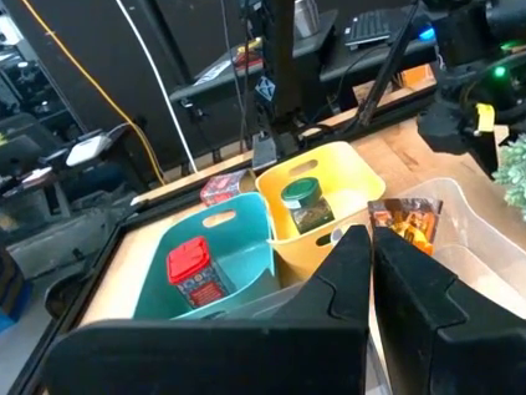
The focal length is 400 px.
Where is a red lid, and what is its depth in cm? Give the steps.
Location: (189, 257)
Endpoints: (167, 270), (206, 248)
Size in pixels = √((206 − 167)² + (270 − 248)²) = 45 px
True size ≈ 4.8 cm
Distance from the camera = focal length × true size / size in pixels = 400 × 4.8 / 45 = 42.7 cm
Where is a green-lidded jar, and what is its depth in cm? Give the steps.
Location: (306, 203)
Endpoints: (296, 181), (316, 227)
Size in pixels = √((316 − 296)² + (227 − 181)²) = 50 px
True size ≈ 5.5 cm
Distance from the camera = focal length × true size / size in pixels = 400 × 5.5 / 50 = 44.0 cm
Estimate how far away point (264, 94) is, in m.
0.726
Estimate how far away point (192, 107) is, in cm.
120.5
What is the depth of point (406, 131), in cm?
74.4
